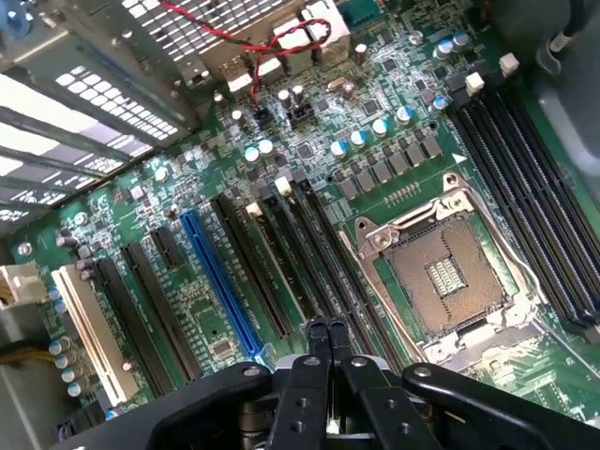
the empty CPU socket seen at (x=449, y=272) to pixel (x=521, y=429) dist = 0.137 meters
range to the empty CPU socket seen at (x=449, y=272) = 0.208 meters
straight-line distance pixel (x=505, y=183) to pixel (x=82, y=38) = 0.209 meters
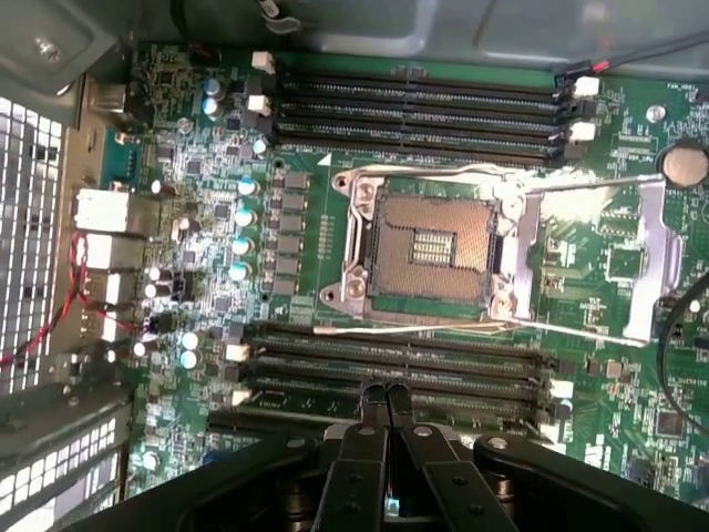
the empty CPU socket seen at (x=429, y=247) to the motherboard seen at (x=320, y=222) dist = 0.054 meters
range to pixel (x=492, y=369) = 0.206 meters
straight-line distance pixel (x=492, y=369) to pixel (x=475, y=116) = 0.121 meters
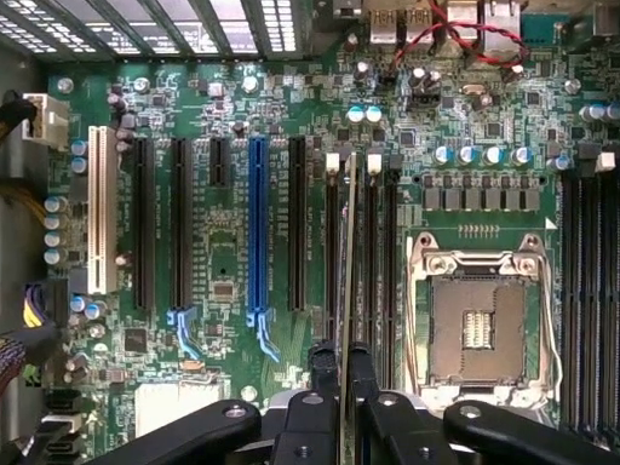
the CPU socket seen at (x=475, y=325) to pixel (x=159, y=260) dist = 0.170 meters
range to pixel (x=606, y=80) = 0.252 meters
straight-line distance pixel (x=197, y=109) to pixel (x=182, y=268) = 0.085 meters
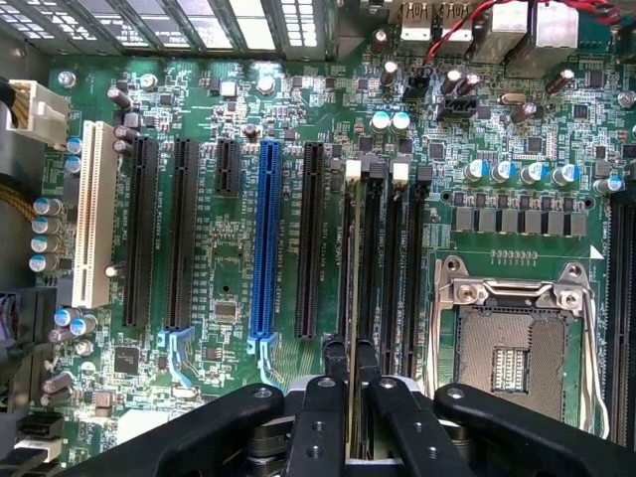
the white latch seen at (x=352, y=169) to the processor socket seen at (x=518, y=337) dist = 0.109 meters
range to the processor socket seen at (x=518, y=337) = 0.179 meters
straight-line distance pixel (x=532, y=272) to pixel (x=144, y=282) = 0.182 meters
